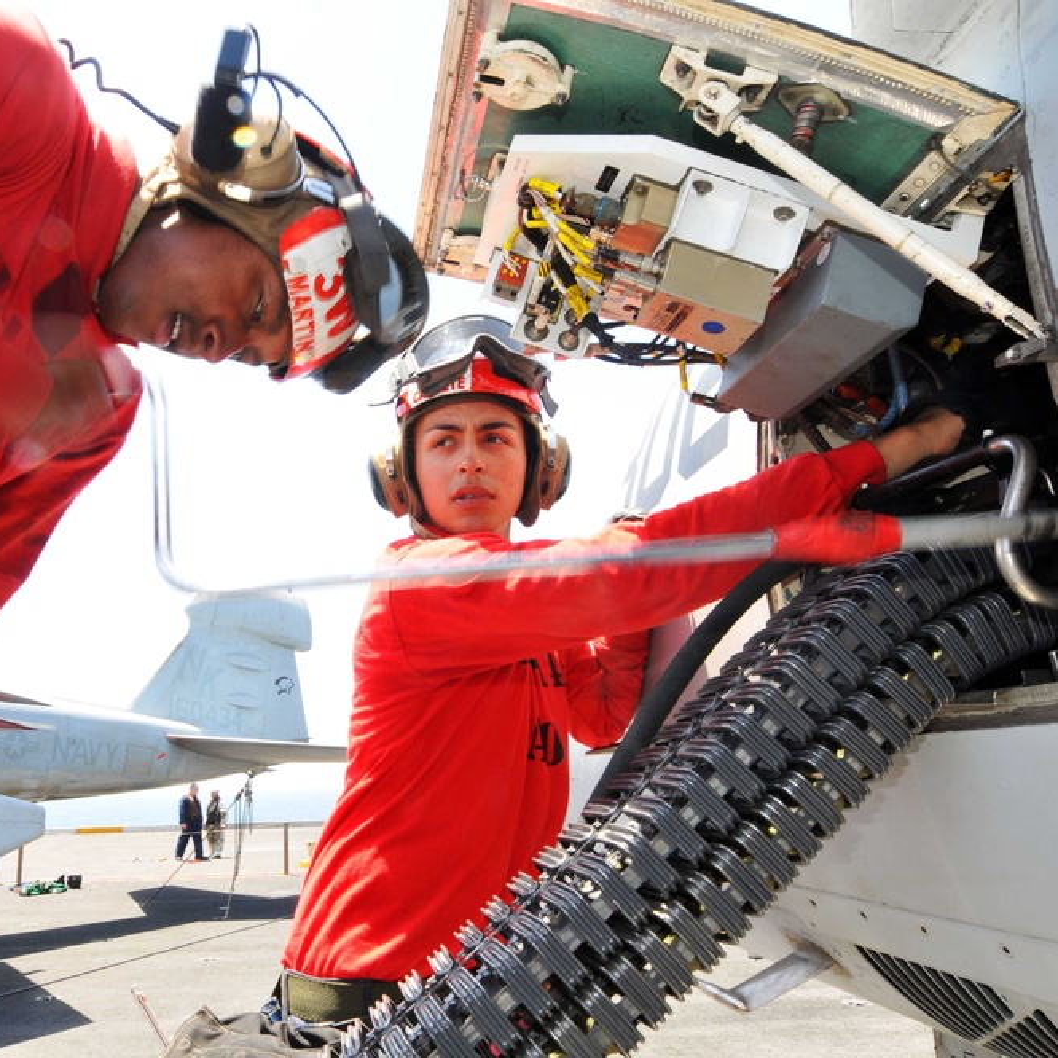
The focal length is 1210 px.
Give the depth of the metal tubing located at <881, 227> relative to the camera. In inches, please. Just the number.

44.2

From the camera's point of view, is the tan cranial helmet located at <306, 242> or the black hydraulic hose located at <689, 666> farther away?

black hydraulic hose

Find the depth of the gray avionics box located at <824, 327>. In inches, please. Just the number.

48.6

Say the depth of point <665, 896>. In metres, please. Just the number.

1.098

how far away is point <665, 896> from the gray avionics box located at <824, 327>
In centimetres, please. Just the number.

59.2

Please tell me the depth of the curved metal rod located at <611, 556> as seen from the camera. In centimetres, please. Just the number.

114.9

